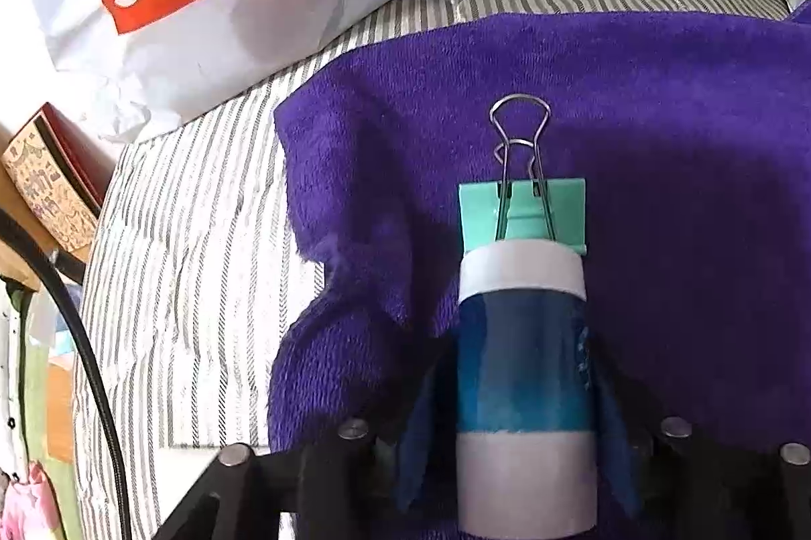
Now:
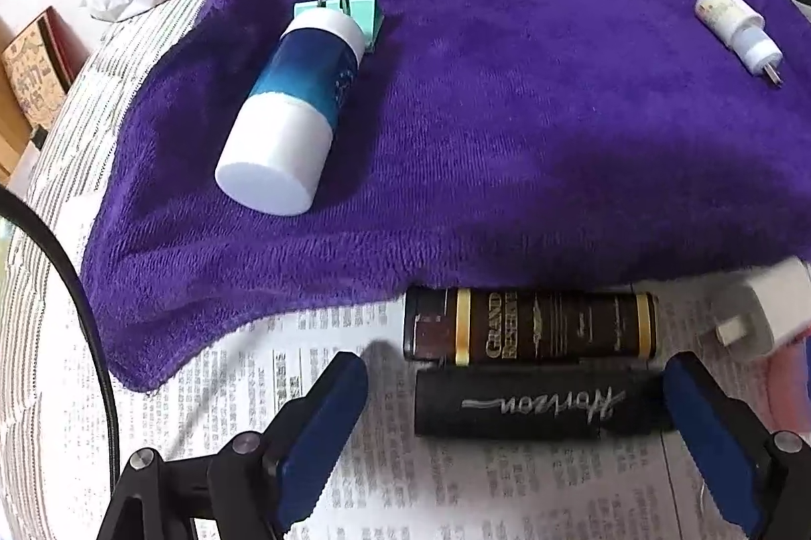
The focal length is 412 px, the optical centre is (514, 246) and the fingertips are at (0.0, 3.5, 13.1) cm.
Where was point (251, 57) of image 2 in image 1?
[414, 284]
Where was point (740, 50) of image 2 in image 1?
out of view
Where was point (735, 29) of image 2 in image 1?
out of view
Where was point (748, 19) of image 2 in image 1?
out of view
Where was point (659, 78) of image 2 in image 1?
out of view
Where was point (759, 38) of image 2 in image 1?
out of view
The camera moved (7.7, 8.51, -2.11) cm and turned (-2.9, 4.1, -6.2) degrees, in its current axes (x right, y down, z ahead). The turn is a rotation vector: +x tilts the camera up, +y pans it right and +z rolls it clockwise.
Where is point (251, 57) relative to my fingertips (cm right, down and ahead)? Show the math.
In image 1: (414, 284)
Lens distortion: too large to triangulate
Depth by eye ≈ 14.2 cm
Right of the camera ≈ -11.7 cm
Down from the camera ≈ -8.4 cm
From the fingertips = (right, down, depth) - fingertips = (-11.7, -8.4, 14.2) - (0.0, 3.5, 13.1) = (-11.7, -11.9, 1.1) cm
If I closed now, would that point be between the fingertips? no
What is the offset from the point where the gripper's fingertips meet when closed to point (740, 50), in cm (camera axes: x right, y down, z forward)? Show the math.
In image 1: out of view, so can't triangulate
Depth by eye ≈ 18.2 cm
Right of the camera ≈ 12.4 cm
Down from the camera ≈ -10.7 cm
From the fingertips = (right, down, depth) - fingertips = (12.4, -10.7, 18.2) - (0.0, 3.5, 13.1) = (12.4, -14.2, 5.1) cm
If I closed now, would that point be between the fingertips? no
